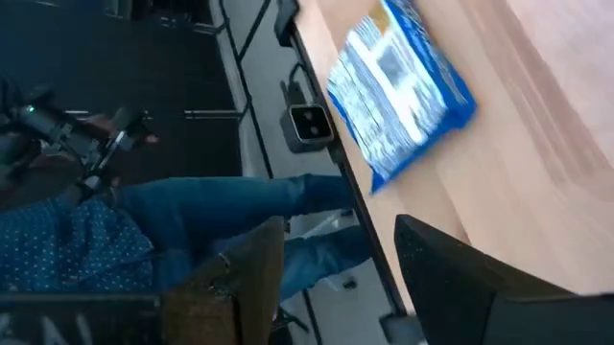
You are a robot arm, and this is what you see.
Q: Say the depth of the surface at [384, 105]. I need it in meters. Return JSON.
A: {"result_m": 0.245}
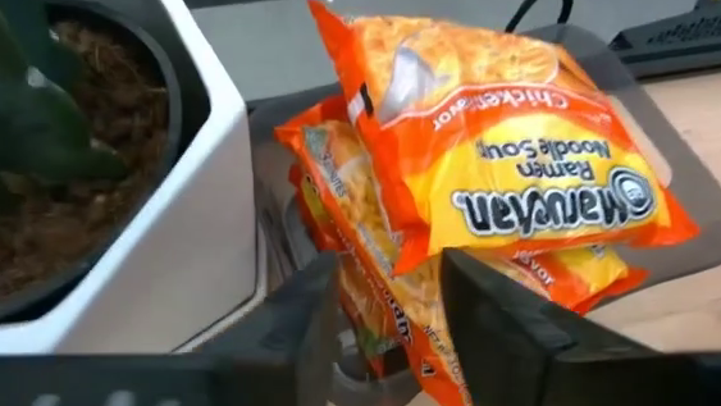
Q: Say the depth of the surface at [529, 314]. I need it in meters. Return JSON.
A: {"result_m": 0.069}
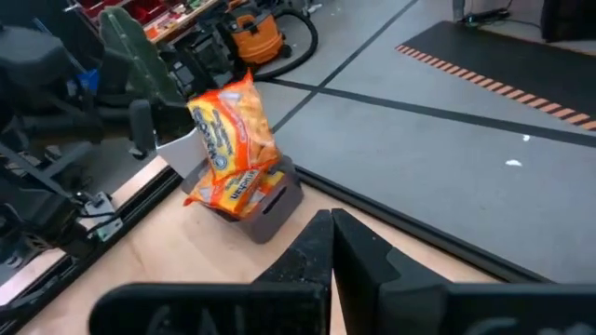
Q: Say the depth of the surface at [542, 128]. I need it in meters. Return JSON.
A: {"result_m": 1.424}
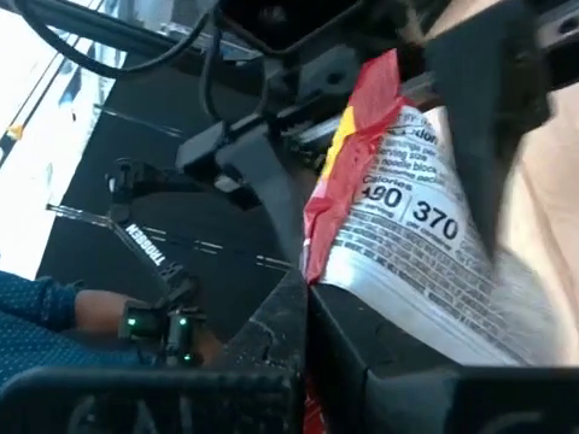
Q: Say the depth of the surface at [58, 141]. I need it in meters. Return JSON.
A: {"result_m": 2.716}
